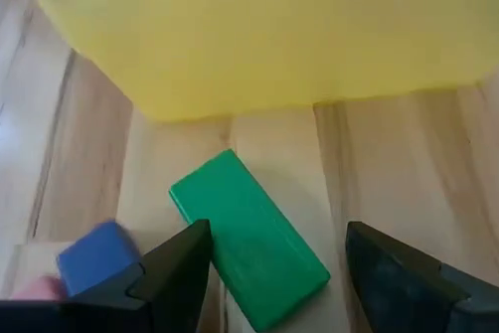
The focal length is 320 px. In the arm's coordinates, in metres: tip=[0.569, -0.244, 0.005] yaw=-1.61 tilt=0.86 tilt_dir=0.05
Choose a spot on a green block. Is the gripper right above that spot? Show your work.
Green block: at (250, 252)
Going straight down, the gripper lands at: (282, 237)
Gap right in the image ~ -0.010 m
Gap up in the image ~ -0.006 m
Image right, in the arm's axes = (cos(yaw), sin(yaw)) = (cos(-1.61), sin(-1.61)) = (-0.039, -0.999)
Image up, in the arm's axes = (-sin(yaw), cos(yaw)) = (0.999, -0.039)
Move = gap right * image right + gap up * image up = -0.010 * (-0.039, -0.999) + (-0.006) * (0.999, -0.039) = (-0.006, 0.010) m
New position = tip + move = (0.569, -0.244) + (-0.006, 0.010) = (0.563, -0.234) m
Length of the move = sqrt((-0.006)**2 + 0.010**2) = 0.012 m
Lined up (within 0.02 m)? 0.012 < 0.02, so yes
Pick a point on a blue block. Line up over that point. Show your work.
Blue block: at (96, 260)
Going straight down, the gripper lands at: (282, 237)
Gap right in the image ~ -0.062 m
Gap up in the image ~ -0.007 m
Image right, in the arm's axes = (cos(yaw), sin(yaw)) = (cos(-1.61), sin(-1.61)) = (-0.039, -0.999)
Image up, in the arm's axes = (-sin(yaw), cos(yaw)) = (0.999, -0.039)
Move = gap right * image right + gap up * image up = -0.062 * (-0.039, -0.999) + (-0.007) * (0.999, -0.039) = (-0.005, 0.062) m
New position = tip + move = (0.569, -0.244) + (-0.005, 0.062) = (0.564, -0.182) m
Length of the move = sqrt((-0.005)**2 + 0.062**2) = 0.062 m
Already lined up (within 0.02 m)? 0.062 >= 0.02, so no
